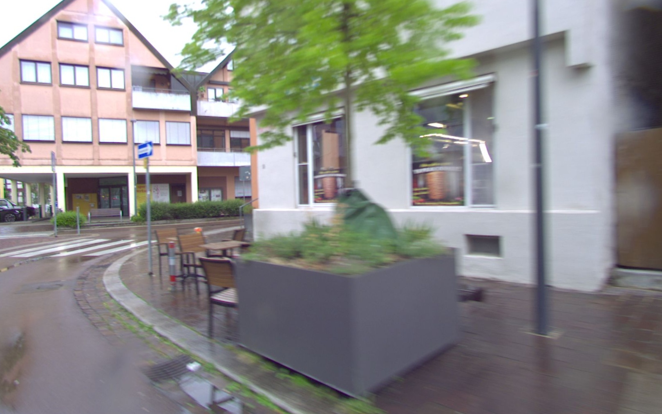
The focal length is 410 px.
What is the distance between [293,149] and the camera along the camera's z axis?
30.5 feet

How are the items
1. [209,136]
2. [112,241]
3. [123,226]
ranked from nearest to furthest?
1. [112,241]
2. [123,226]
3. [209,136]

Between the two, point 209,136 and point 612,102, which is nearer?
point 612,102

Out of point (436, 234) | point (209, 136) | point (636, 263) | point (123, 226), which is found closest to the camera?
point (436, 234)

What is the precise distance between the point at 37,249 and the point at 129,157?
44.7 ft

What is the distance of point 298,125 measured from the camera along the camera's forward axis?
30.7 ft

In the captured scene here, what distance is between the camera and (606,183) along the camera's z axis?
18.7ft

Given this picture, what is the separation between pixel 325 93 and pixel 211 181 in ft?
95.5

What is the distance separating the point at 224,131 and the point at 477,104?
88.6 feet

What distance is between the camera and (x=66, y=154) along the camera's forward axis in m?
23.7

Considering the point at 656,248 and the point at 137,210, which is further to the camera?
the point at 137,210

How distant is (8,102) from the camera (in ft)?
73.1

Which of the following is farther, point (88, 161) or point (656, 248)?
point (88, 161)

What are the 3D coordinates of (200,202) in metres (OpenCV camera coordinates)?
(-8.80, -0.28, 26.81)

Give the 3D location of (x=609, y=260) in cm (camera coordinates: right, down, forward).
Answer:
(364, 68, 564)

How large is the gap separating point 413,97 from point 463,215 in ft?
9.16

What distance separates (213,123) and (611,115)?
2839cm

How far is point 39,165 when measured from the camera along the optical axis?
23037mm

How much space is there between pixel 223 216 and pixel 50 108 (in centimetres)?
1222

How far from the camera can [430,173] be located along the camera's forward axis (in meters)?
7.09

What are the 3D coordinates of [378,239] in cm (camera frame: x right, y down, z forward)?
(37, 24, 324)

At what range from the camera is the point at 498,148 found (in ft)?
22.2

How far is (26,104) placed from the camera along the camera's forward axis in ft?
74.4
